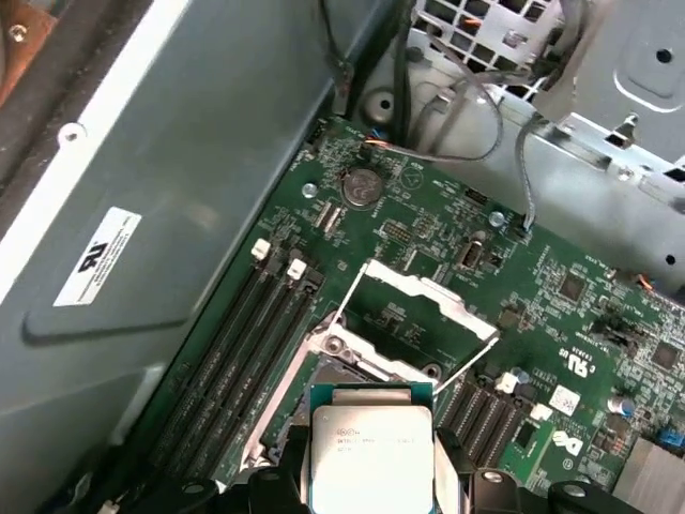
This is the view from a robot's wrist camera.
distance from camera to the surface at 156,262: 15.0 centimeters
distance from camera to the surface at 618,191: 24.2 centimeters
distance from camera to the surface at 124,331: 15.4 centimeters
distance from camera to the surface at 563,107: 15.3 centimeters
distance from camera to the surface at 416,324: 22.0 centimeters
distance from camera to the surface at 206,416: 21.4 centimeters
